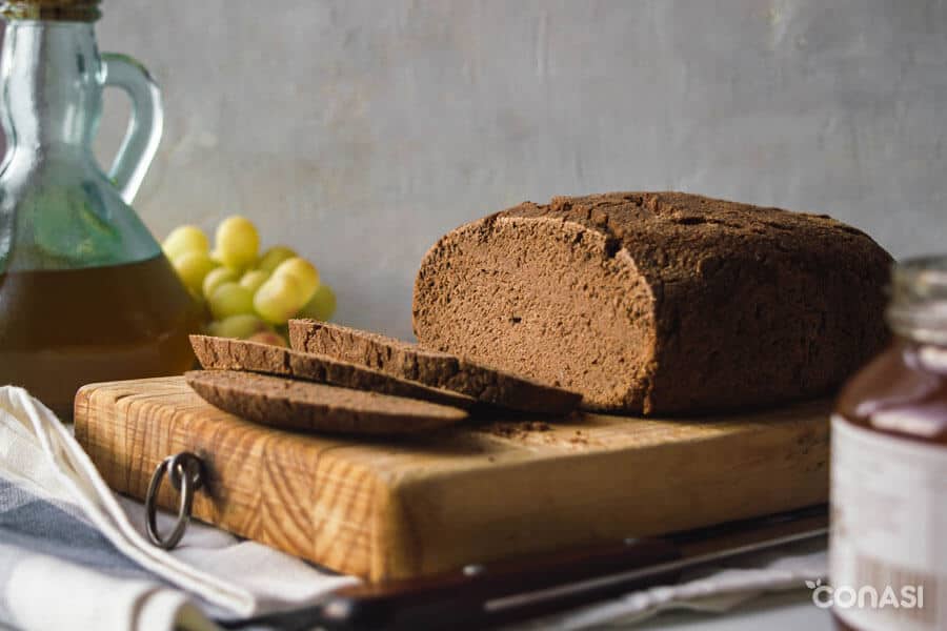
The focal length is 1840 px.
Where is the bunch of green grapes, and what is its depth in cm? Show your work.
Location: (247, 281)
Opposite edges: (163, 243), (327, 319)
Apparent span = √((327 − 163)² + (319 − 243)²) = 181 px
Actual span ≈ 9.4 cm
Distance = focal length × actual span / apparent span = 1840 × 9.4 / 181 = 95.6 cm
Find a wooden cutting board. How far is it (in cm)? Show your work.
Location: (459, 477)
Opposite edges: (101, 472), (827, 488)
Apparent span = √((827 − 101)² + (488 − 472)²) = 726 px
Actual span ≈ 24.9 cm
Distance = focal length × actual span / apparent span = 1840 × 24.9 / 726 = 63.1 cm
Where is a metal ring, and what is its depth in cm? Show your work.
Location: (181, 483)
Opposite edges: (159, 546), (186, 451)
Apparent span = √((186 − 159)² + (546 − 451)²) = 99 px
Actual span ≈ 3.5 cm
Distance = focal length × actual span / apparent span = 1840 × 3.5 / 99 = 65.1 cm
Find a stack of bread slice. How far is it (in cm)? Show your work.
Location: (356, 383)
Opposite edges: (188, 373), (580, 399)
Apparent span = √((580 − 188)² + (399 − 373)²) = 393 px
Actual span ≈ 14.1 cm
Distance = focal length × actual span / apparent span = 1840 × 14.1 / 393 = 66.0 cm
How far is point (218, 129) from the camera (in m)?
1.096
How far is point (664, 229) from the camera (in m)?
0.701
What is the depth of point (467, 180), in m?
1.062
